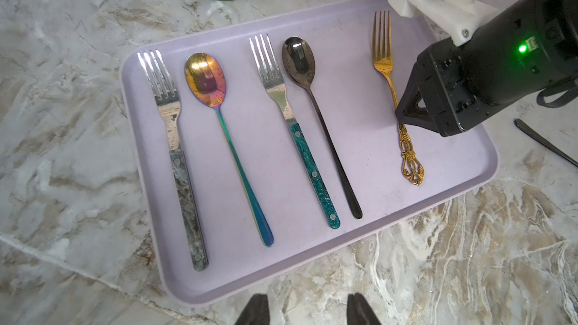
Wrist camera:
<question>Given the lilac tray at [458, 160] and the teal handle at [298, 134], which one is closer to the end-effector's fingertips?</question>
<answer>the teal handle</answer>
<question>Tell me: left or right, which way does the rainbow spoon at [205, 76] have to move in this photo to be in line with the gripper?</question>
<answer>right</answer>
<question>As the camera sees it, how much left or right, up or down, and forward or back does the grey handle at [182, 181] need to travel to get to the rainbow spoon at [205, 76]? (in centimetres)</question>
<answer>1.3 centimeters to the right / 10.4 centimeters up / 1.9 centimeters forward</answer>
